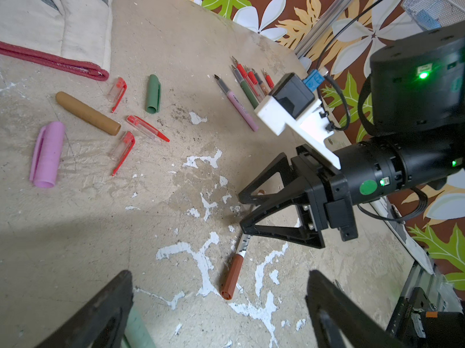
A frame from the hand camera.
Range to the pink cap at (46, 160) (millimetres)?
=> 159
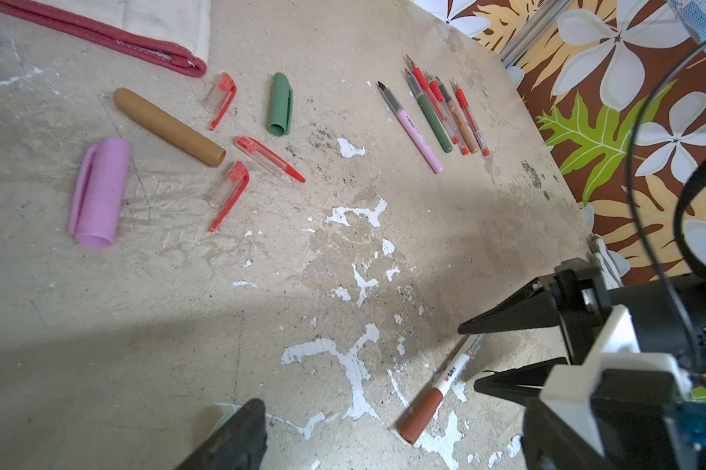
Range to the pink cap at (101, 180) (millimetres)?
=> 145
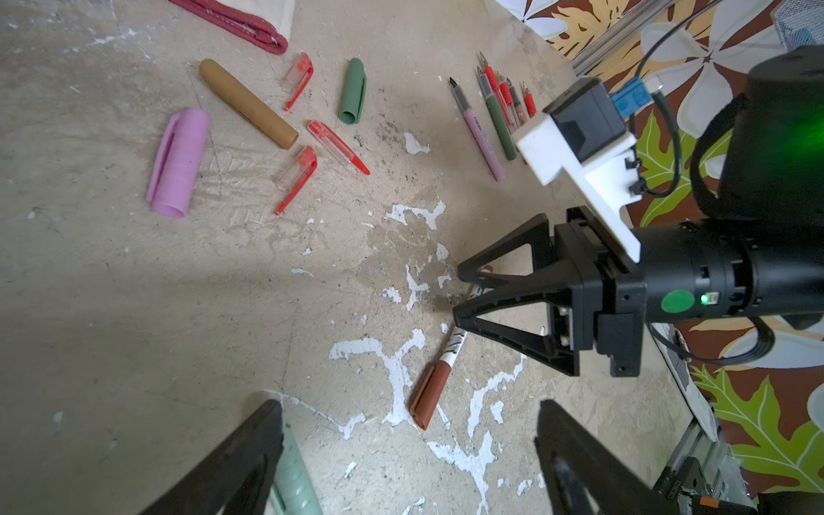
Range to the pink cap at (178, 158) (millimetres)?
=> 144
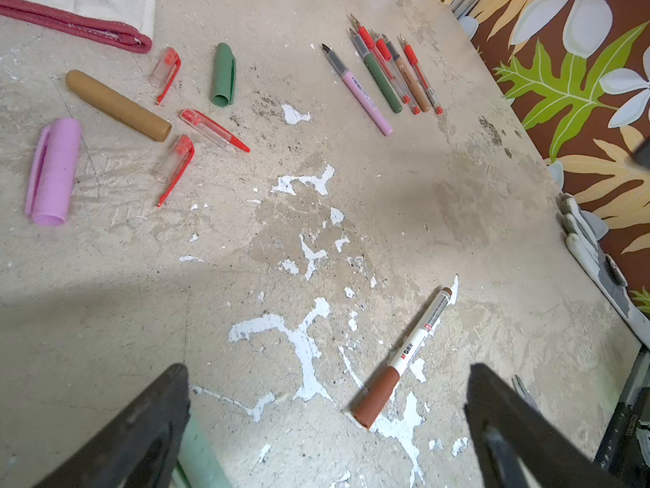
Range to the pink cap at (54, 166) (millimetres)?
=> 160
